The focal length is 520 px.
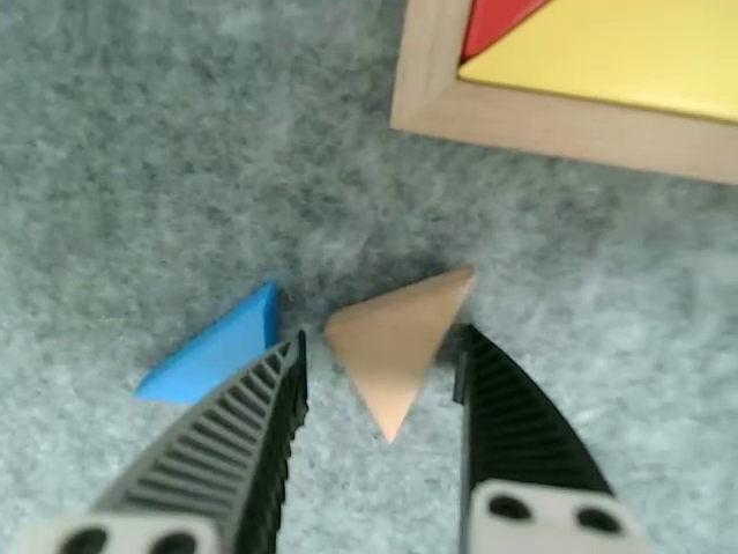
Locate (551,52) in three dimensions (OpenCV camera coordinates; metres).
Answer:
(0.029, -0.035, 0.083)

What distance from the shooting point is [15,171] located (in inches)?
4.31

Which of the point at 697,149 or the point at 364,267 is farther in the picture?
the point at 364,267

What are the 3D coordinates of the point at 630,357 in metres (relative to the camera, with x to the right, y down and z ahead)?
(0.058, 0.018, 0.117)

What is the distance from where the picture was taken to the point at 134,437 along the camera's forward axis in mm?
138

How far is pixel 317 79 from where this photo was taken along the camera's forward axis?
9.7cm

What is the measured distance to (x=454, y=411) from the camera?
0.417ft

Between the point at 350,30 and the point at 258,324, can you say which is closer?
the point at 350,30

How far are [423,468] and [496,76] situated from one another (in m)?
0.096

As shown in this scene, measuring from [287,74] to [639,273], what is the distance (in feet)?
0.264

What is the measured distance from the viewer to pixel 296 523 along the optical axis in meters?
0.147

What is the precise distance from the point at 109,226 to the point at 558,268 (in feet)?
0.316

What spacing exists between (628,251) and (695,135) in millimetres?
27

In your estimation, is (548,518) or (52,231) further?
(52,231)

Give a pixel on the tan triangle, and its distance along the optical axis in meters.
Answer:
(397, 344), 0.113 meters

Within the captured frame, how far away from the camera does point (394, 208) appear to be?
0.349 ft

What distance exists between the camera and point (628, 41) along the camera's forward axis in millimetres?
82

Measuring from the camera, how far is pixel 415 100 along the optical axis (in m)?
0.088
